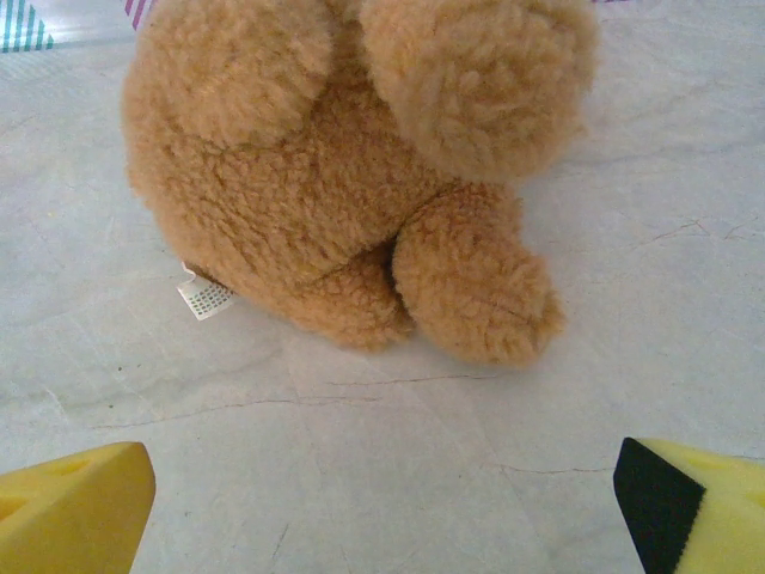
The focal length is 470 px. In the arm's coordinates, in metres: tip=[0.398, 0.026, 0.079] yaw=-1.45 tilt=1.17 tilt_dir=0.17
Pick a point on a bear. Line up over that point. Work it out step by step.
Bear: at (347, 179)
Where the gripper would land: (408, 544)
Error right in the image ≈ -0.010 m
Error up in the image ≈ 0.086 m
Image right, in the arm's axes = (cos(yaw), sin(yaw)) = (cos(-1.45), sin(-1.45)) = (0.121, -0.993)
Image up, in the arm's axes = (-sin(yaw), cos(yaw)) = (0.993, 0.121)
Move = error right × image right + error up × image up = -0.010 × (0.121, -0.993) + 0.086 × (0.993, 0.121) = (0.084, 0.020) m
Target = tip + move = (0.398, 0.026) + (0.084, 0.020) = (0.482, 0.046) m
Length of the move = √(0.084² + 0.020²) = 0.086 m
Already lined up (within 0.02 m)? 0.086 ≥ 0.02, so no
